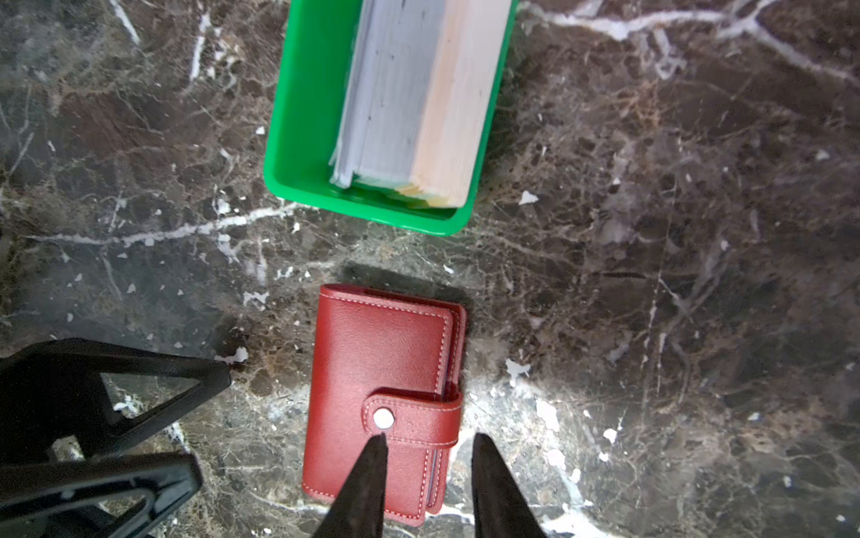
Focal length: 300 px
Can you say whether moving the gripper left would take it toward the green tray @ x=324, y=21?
Yes.
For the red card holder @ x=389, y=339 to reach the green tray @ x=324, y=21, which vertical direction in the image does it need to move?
Up.
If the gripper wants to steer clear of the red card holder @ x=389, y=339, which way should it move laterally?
Right.
